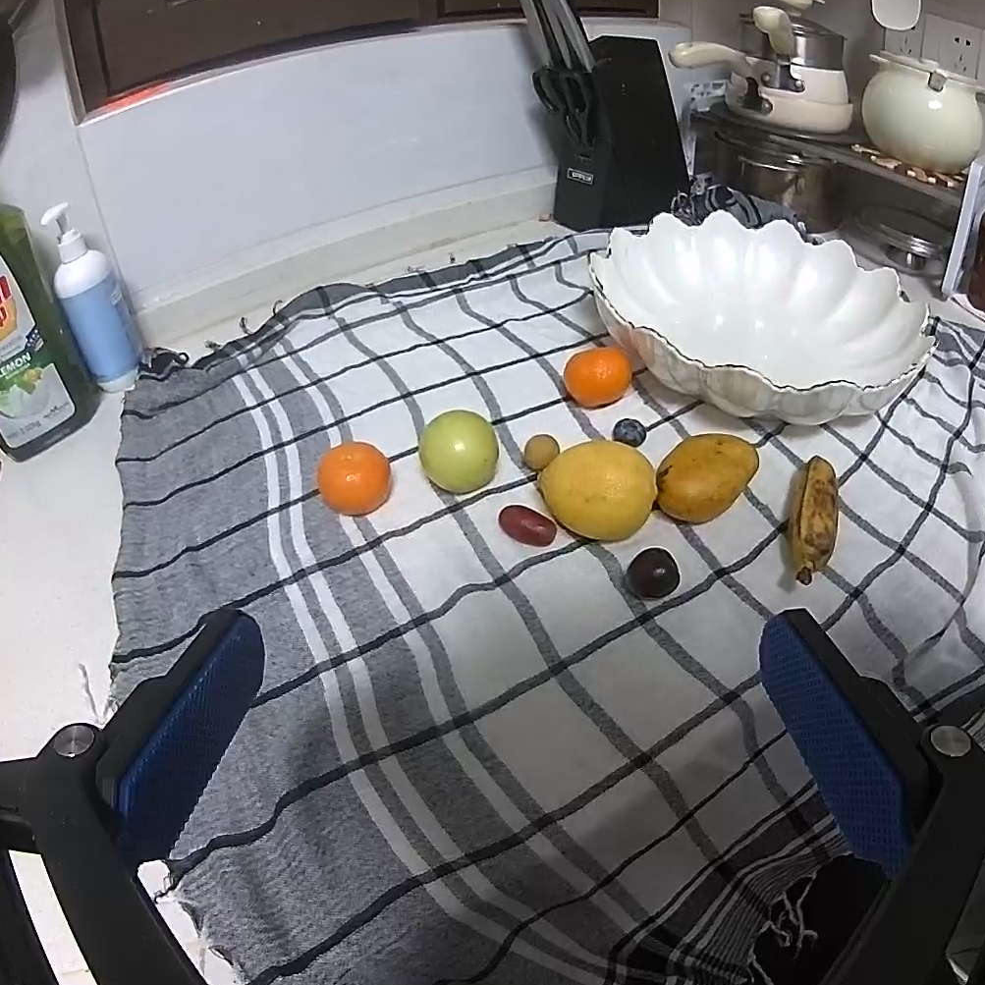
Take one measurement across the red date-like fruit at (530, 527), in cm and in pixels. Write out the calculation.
True span ~ 3.4 cm
Opposite edges: (499, 512), (554, 539)
Span in pixels = sqrt((554 - 499)**2 + (539 - 512)**2) = 61 px
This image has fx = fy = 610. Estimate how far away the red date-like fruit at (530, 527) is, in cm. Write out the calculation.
Distance = focal length * true span / span in pixels = 610 * 3.4 / 61 = 34.0 cm
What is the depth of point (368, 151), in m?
0.583
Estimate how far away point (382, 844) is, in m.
0.214
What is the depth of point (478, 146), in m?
0.650
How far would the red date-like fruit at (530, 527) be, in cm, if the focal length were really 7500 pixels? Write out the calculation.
Distance = focal length * true span / span in pixels = 7500 * 3.4 / 61 = 418.0 cm
